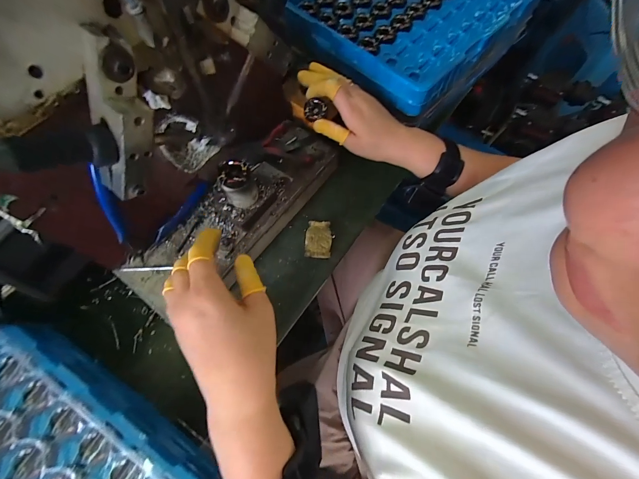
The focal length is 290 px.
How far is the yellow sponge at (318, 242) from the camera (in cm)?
40.0
